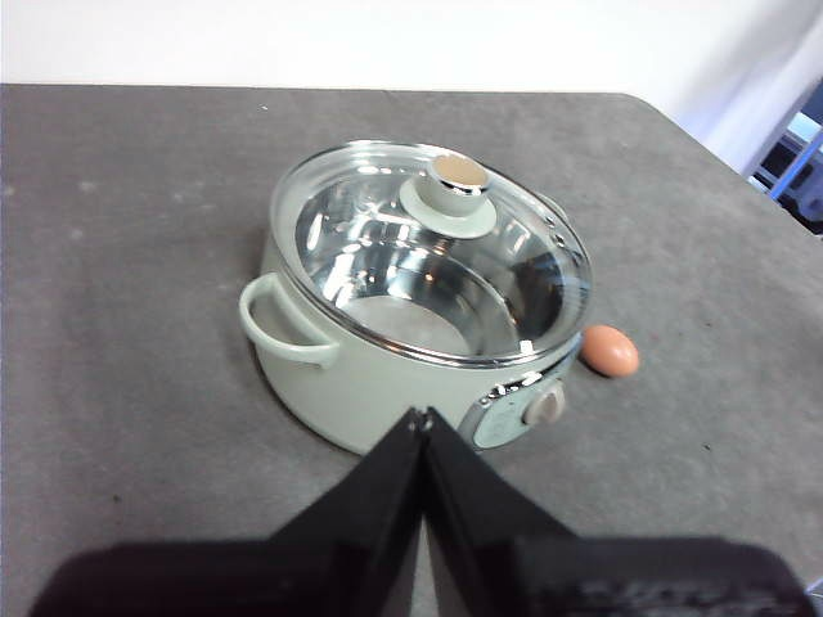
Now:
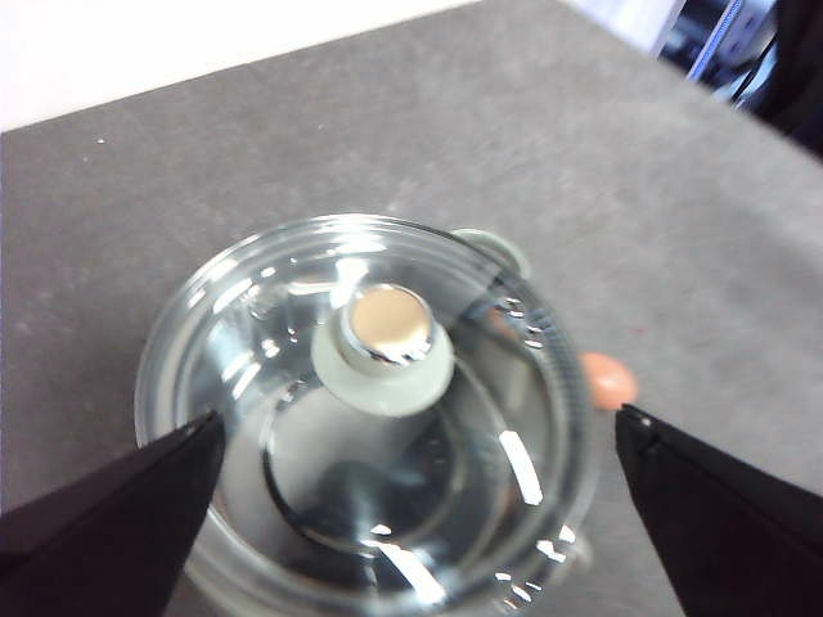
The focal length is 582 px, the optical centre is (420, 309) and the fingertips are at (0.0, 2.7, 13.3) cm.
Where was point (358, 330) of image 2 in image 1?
[437, 169]
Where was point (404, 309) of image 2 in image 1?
[470, 170]
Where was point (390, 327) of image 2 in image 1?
[458, 176]
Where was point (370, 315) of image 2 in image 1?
[447, 166]
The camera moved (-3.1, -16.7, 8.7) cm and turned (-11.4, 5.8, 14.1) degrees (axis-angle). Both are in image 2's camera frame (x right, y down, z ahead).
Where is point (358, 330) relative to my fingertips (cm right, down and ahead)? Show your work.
In image 1: (437, 169)
Lens distortion: small
With the camera's turn undone = (437, 169) rotated by (11.4, -5.8, -14.1) degrees = (325, 46)
Parallax in y = 46 − 330 = -284 px
Pixels from centre = 46 − 309 = -263 px
Depth = (focal length × move down − pixels from centre × move ahead) / parallax = (582 × (-16.7) − (-263) × 8.7) / (-284) = (-9719.4 − (-2288.1)) / (-284) = -7431.3 / (-284) = 26.2 cm
Right of the camera = (x − centre x) × depth / focal length = (358 − 420) × 26.2 / 582 = -2.8 cm
Down from the camera = (y − centre y) × depth / focal length = (330 − 309) × 26.2 / 582 = 0.9 cm
Offset = (right, down, depth) − fingertips = (-2.8, 0.9, 26.2) − (0.0, 2.7, 13.3) = (-2.8, -1.8, 12.9) cm
Is that point where the fingertips would close? no
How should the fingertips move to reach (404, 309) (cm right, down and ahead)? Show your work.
In image 1: (470, 170)
Lens distortion: small
With the camera's turn undone = (470, 170) rotated by (11.4, -5.8, -14.1) degrees = (360, 40)
Parallax in y = 40 − 309 = -269 px
Pixels from centre = 40 − 309 = -269 px
Depth = (focal length × move down − pixels from centre × move ahead) / parallax = (582 × (-16.7) − (-269) × 8.7) / (-269) = (-9719.4 − (-2340.3)) / (-269) = -7379.1 / (-269) = 27.4 cm
Right of the camera = (x − centre x) × depth / focal length = (404 − 420) × 27.4 / 582 = -0.8 cm
Down from the camera = (y − centre y) × depth / focal length = (309 − 309) × 27.4 / 582 = 0.0 cm
Offset = (right, down, depth) − fingertips = (-0.8, 0.0, 27.4) − (0.0, 2.7, 13.3) = (-0.8, -2.7, 14.1) cm
Is that point where the fingertips would close? no
